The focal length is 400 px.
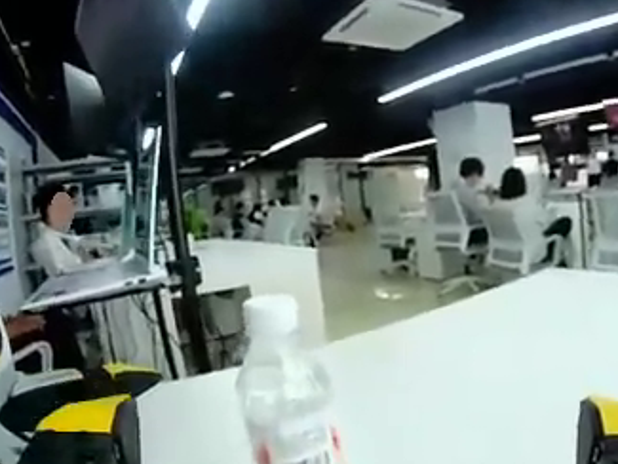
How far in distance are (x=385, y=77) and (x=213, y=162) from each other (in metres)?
2.592

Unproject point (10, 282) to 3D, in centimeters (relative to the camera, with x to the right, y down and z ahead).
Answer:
(-308.0, 51.7, 328.8)

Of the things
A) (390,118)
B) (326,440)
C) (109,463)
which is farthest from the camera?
(390,118)

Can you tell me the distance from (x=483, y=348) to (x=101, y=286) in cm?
61.0

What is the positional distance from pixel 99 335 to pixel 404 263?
12.539 feet

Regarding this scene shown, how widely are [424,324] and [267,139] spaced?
5580 millimetres

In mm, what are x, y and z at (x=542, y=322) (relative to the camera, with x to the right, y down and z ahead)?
(388, 155, 586)

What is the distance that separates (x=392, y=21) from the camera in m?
3.390

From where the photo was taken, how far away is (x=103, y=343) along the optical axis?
156.5cm

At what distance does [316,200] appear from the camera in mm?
5854

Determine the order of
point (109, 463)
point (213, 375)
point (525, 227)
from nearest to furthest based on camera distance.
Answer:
point (109, 463) → point (213, 375) → point (525, 227)

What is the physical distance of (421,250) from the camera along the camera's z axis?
4386 millimetres

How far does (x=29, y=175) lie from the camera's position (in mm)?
4325

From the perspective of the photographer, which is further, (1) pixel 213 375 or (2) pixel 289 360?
(1) pixel 213 375

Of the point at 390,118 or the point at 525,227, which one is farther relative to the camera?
the point at 390,118

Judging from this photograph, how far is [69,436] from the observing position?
0.259ft

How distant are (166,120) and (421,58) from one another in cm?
446.7

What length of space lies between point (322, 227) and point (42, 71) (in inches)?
164.68

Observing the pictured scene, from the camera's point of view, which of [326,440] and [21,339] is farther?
[21,339]

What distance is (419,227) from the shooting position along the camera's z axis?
441.2 centimetres

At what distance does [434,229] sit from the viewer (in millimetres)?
3843

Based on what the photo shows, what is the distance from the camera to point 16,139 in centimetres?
385.6

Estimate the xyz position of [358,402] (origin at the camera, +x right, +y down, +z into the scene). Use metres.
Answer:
(0.054, 0.200, 0.443)
